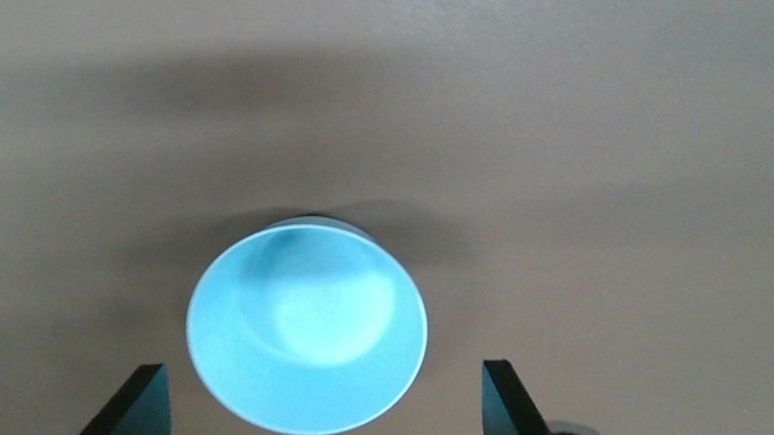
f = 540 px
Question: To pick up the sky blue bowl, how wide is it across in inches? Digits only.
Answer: 4.7

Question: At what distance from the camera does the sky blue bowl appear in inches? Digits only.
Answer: 12.2

